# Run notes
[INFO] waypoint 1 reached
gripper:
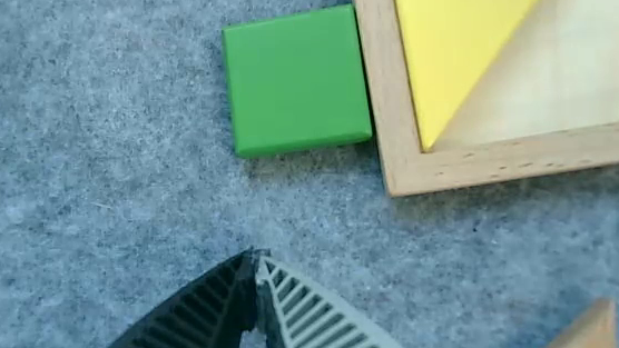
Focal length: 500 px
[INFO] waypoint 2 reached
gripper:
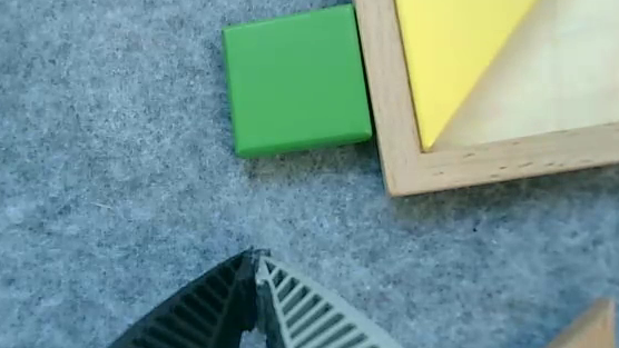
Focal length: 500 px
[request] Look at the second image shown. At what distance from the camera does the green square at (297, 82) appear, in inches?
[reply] approx. 4.9 inches
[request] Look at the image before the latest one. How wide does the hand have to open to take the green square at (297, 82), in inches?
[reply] approx. 1.3 inches
